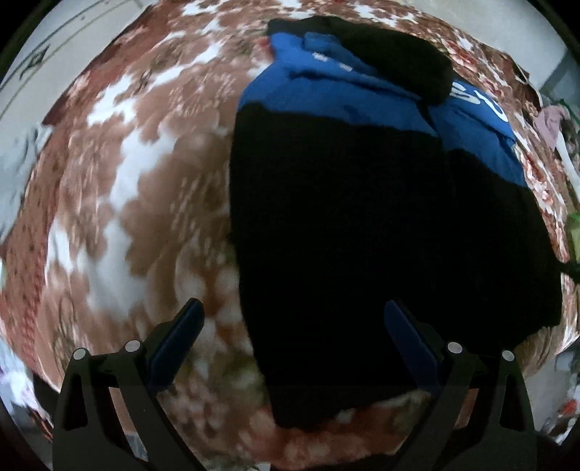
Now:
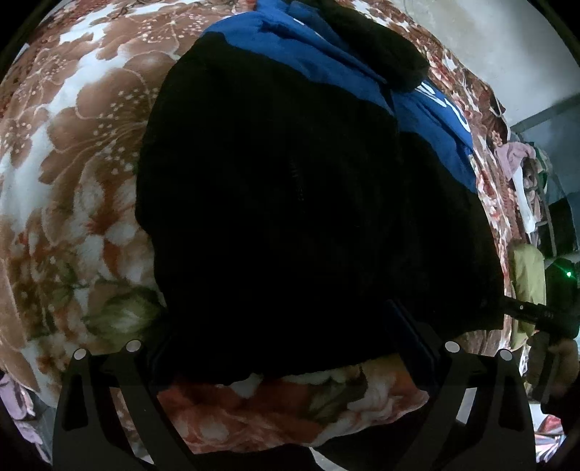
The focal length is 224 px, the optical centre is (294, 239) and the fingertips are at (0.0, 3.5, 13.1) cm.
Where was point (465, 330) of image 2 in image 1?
[529, 333]
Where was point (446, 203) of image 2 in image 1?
[502, 213]
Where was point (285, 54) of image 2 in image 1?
[324, 104]
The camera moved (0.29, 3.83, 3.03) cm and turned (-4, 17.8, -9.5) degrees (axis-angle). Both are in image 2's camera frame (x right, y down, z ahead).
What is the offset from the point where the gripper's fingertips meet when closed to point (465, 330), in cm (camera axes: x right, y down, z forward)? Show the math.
Match in image 1: (529, 333)
Lens distortion: too large to triangulate
Depth by eye ≈ 20.3 cm
Right of the camera ≈ 21.6 cm
Down from the camera ≈ 11.5 cm
Offset = (right, down, depth) - fingertips = (21.6, 11.5, 20.3) - (0.0, 3.5, 13.1) = (21.6, 8.0, 7.2) cm
Between the fingers? no
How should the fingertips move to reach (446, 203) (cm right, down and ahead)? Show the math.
Match in image 1: (502, 213)
Lens distortion: too large to triangulate
Depth by eye ≈ 25.0 cm
Right of the camera ≈ 20.7 cm
Down from the camera ≈ -5.0 cm
Offset = (right, down, depth) - fingertips = (20.7, -5.0, 25.0) - (0.0, 3.5, 13.1) = (20.7, -8.5, 11.9) cm
Between the fingers? no
